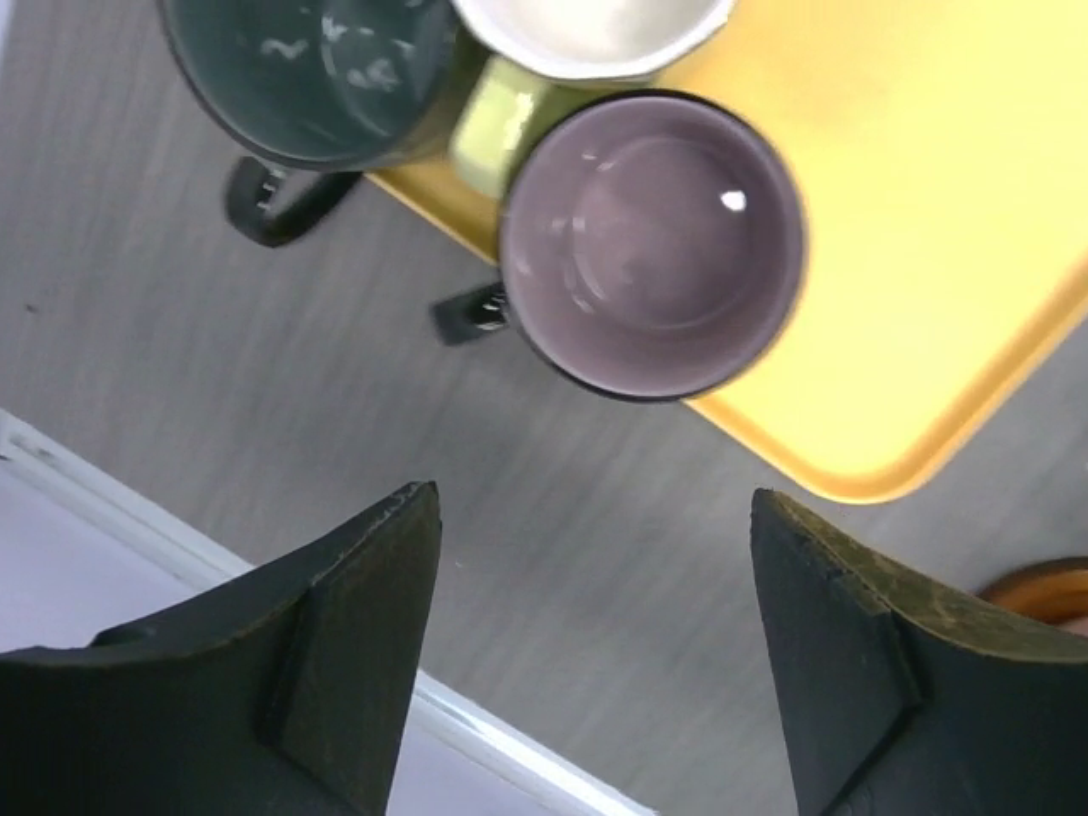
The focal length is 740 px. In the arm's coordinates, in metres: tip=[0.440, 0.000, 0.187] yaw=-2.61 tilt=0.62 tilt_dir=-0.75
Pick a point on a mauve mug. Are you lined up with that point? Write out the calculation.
Mauve mug: at (651, 225)
Where the gripper would land if lowered vertically: (649, 399)
Error right in the picture: about -0.011 m
Error up in the picture: about 0.050 m
Picture right, in the arm's axes = (cos(yaw), sin(yaw)) = (cos(-2.61), sin(-2.61)) = (-0.862, -0.507)
Picture up, in the arm's axes = (-sin(yaw), cos(yaw)) = (0.507, -0.862)
Move = error right * picture right + error up * picture up = -0.011 * (-0.862, -0.507) + 0.050 * (0.507, -0.862) = (0.035, -0.038) m
Goal = tip + move = (0.440, 0.000) + (0.035, -0.038) = (0.475, -0.038) m
Distance to move = sqrt(0.035^2 + (-0.038)^2) = 0.052 m
Lined up (within 0.02 m)? 0.052 >= 0.02, so no
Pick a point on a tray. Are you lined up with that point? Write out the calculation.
Tray: at (1003, 135)
Where the gripper would land if lowered vertically: (649, 399)
Error right in the picture: about 0.114 m
Error up in the picture: about 0.081 m
Picture right, in the arm's axes = (cos(yaw), sin(yaw)) = (cos(-2.61), sin(-2.61)) = (-0.862, -0.507)
Picture up, in the arm's axes = (-sin(yaw), cos(yaw)) = (0.507, -0.862)
Move = error right * picture right + error up * picture up = 0.114 * (-0.862, -0.507) + 0.081 * (0.507, -0.862) = (-0.057, -0.128) m
Goal = tip + move = (0.440, 0.000) + (-0.057, -0.128) = (0.383, -0.128) m
Distance to move = sqrt((-0.057)^2 + (-0.128)^2) = 0.140 m
Lined up (within 0.02 m)? 0.140 >= 0.02, so no
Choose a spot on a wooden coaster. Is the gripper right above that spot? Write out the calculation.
Wooden coaster: at (1063, 590)
Where the gripper would land if lowered vertically: (649, 399)
Error right in the picture: about 0.162 m
Error up in the picture: about -0.096 m
Picture right, in the arm's axes = (cos(yaw), sin(yaw)) = (cos(-2.61), sin(-2.61)) = (-0.862, -0.507)
Picture up, in the arm's axes = (-sin(yaw), cos(yaw)) = (0.507, -0.862)
Move = error right * picture right + error up * picture up = 0.162 * (-0.862, -0.507) + (-0.096) * (0.507, -0.862) = (-0.188, 0.001) m
Goal = tip + move = (0.440, 0.000) + (-0.188, 0.001) = (0.252, 0.001) m
Distance to move = sqrt((-0.188)^2 + 0.001^2) = 0.188 m
Lined up (within 0.02 m)? 0.188 >= 0.02, so no
